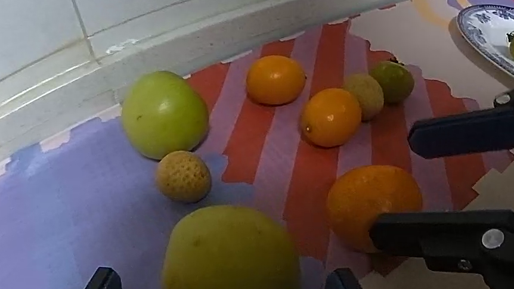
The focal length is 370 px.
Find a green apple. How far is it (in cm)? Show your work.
Location: (163, 114)
Opposite edges: (132, 144), (192, 89)
Size in pixels = sqrt((192 - 132)**2 + (144 - 89)**2) = 81 px
True size ~ 4.3 cm
Depth = focal length * true size / size in pixels = 370 * 4.3 / 81 = 19.6 cm
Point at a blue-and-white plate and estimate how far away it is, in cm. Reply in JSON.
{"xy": [484, 25], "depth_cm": 27.5}
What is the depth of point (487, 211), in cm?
8.9
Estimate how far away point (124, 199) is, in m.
0.193
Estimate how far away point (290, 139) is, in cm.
20.6
